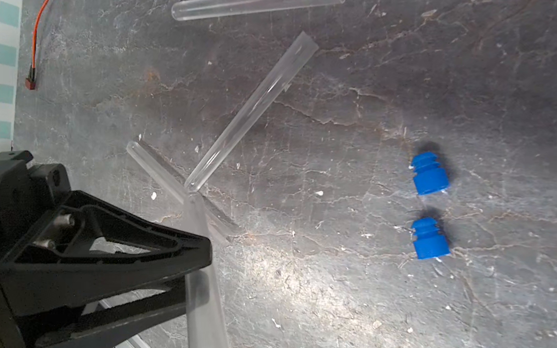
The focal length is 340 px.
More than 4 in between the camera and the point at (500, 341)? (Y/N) Y.
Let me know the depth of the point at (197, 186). The z-distance from the camera to the point at (197, 186) is 29.9 cm.
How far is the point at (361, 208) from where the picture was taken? The point at (361, 208) is at a depth of 23.7 cm.
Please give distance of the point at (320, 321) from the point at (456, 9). A string stretched from the point at (320, 321) to the point at (456, 9) would measure 19.6 cm.
